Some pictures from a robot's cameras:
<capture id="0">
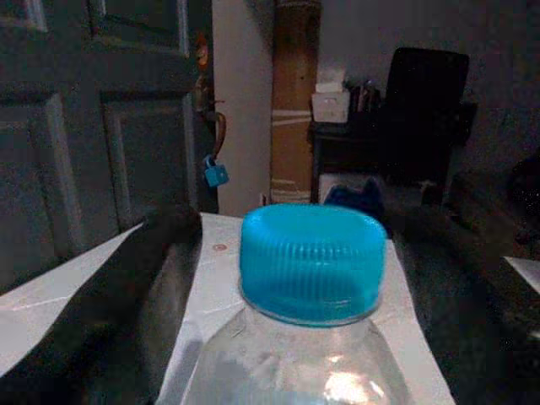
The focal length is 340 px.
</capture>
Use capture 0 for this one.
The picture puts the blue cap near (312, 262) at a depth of 0.07 metres.
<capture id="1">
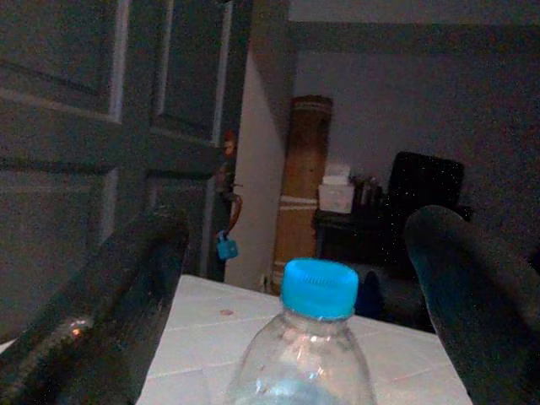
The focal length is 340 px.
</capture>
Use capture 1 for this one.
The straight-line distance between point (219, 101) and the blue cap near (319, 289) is 0.77 metres.
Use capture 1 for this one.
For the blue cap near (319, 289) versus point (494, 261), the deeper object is the blue cap near (319, 289).
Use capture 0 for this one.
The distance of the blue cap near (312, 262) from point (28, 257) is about 0.50 metres.
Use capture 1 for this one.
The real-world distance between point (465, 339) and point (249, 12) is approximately 0.98 metres.
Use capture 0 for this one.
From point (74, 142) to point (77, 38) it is 0.14 metres.
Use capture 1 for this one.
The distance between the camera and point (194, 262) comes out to 0.84 metres.
